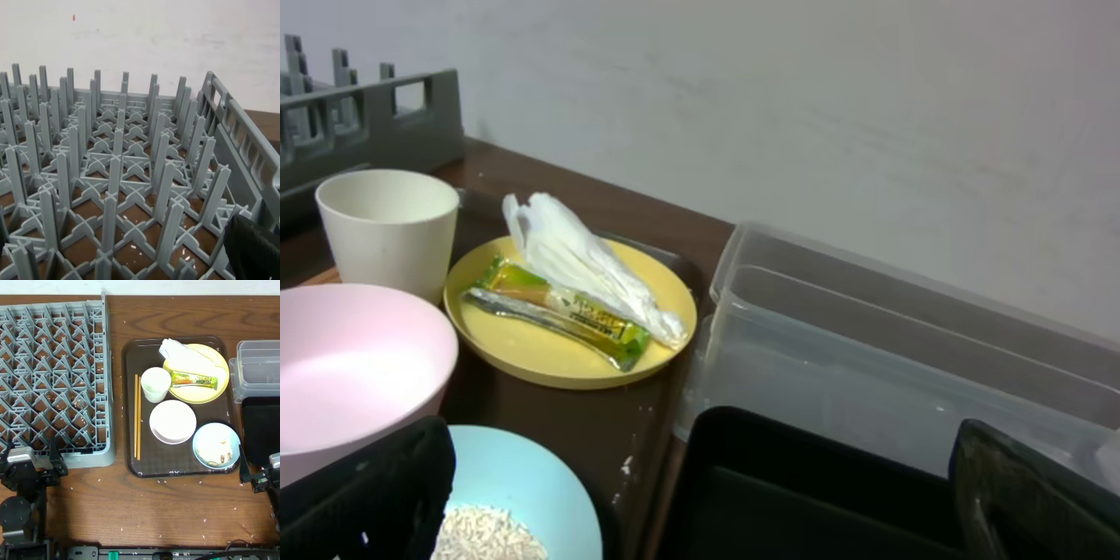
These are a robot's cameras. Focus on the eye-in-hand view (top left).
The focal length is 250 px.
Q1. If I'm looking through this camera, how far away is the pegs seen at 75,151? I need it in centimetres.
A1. 30.8cm

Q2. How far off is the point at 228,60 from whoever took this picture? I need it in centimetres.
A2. 55.9cm

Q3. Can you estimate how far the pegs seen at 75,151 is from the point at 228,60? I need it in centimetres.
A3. 40.9cm

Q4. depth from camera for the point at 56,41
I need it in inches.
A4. 21.7in

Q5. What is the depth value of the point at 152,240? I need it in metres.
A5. 0.272m

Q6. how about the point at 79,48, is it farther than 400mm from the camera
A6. Yep

